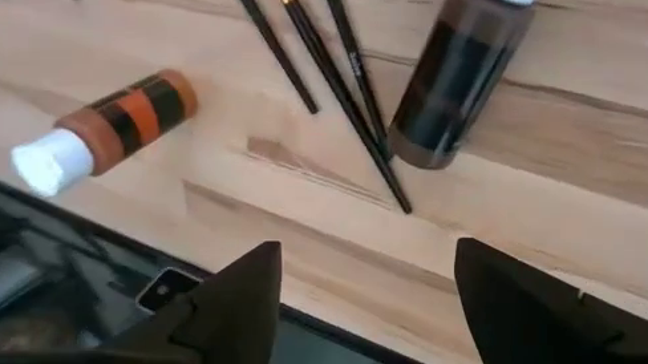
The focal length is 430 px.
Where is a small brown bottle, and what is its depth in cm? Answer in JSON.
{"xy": [484, 19], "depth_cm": 15.6}
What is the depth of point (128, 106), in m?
0.227
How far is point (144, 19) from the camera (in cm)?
27.2
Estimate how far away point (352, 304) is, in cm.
34.0
